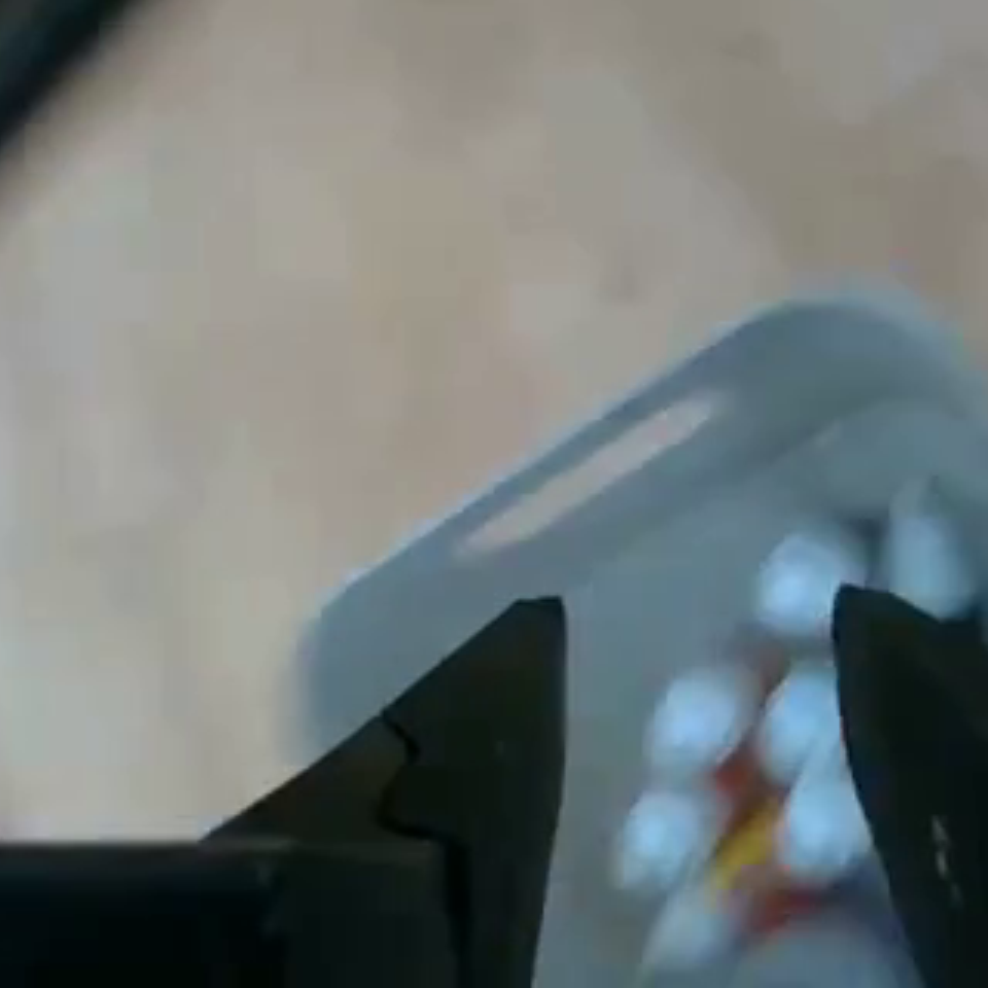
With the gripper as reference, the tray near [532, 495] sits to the left.
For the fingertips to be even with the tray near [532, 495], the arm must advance thirteen centimetres.
